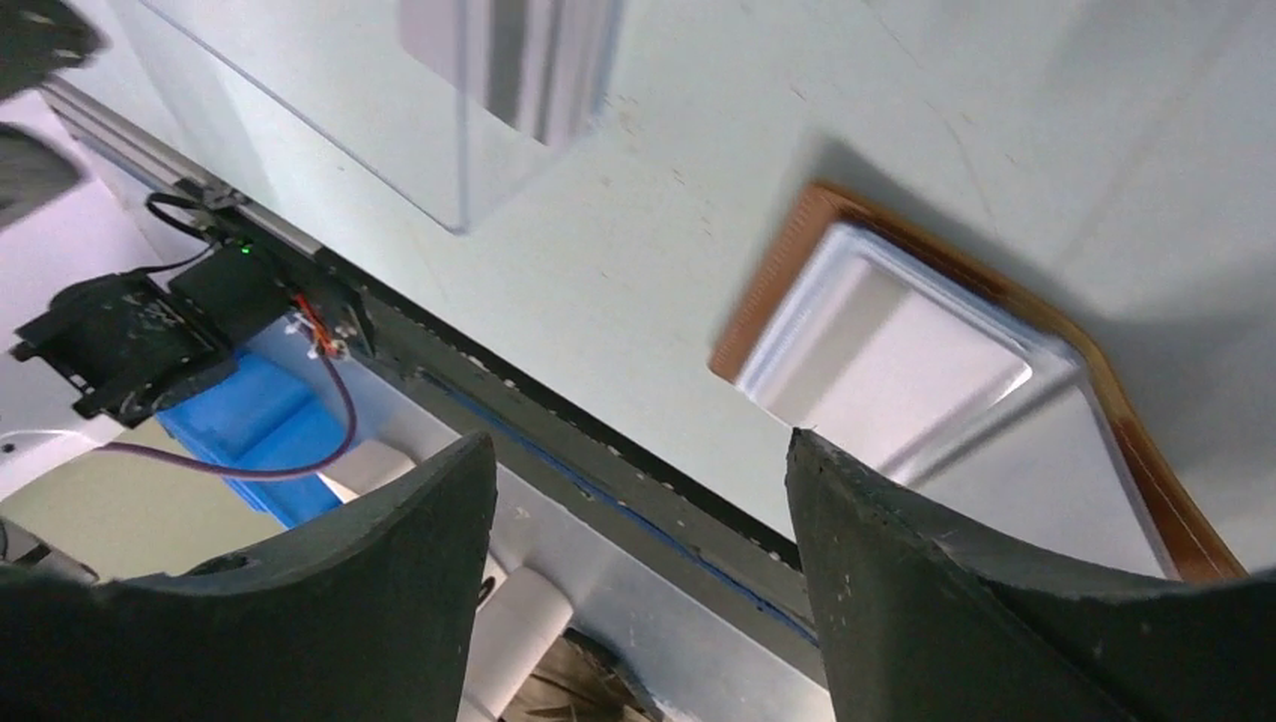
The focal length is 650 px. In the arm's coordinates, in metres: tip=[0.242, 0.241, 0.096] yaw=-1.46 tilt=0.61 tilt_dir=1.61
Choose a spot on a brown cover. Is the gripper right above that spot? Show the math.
Brown cover: at (826, 206)
Where the gripper would land: (796, 257)
Gap right in the image ≈ 0.005 m
Gap up in the image ≈ 0.021 m
Image right, in the arm's axes = (cos(yaw), sin(yaw)) = (cos(-1.46), sin(-1.46)) = (0.111, -0.994)
Image up, in the arm's axes = (-sin(yaw), cos(yaw)) = (0.994, 0.111)
Move = gap right · image right + gap up · image up = 0.005 · (0.111, -0.994) + 0.021 · (0.994, 0.111) = (0.021, -0.003) m
New position = tip + move = (0.242, 0.241) + (0.021, -0.003) = (0.263, 0.238) m
Distance to move = √(0.021² + (-0.003)²) = 0.021 m
Lined up (within 0.02 m)? 0.021 ≥ 0.02, so no
